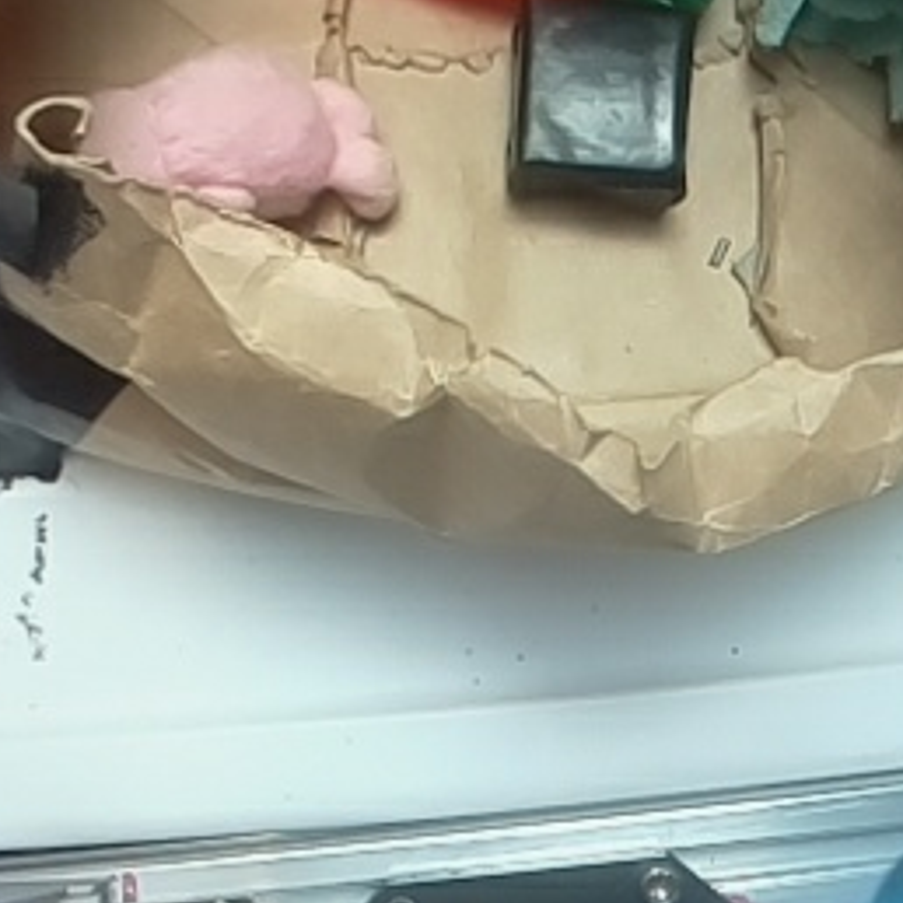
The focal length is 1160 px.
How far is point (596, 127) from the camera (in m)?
0.27
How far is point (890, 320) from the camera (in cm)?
27.9
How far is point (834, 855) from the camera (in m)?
0.28
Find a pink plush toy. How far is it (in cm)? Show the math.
Location: (243, 131)
Edges: (113, 91), (398, 177)
Span in pixels = √((398 − 113)² + (177 − 91)²) = 298 px
Physical span ≈ 6.7 cm
Depth = focal length × physical span ÷ span in pixels = 1160 × 6.7 ÷ 298 = 26.1 cm
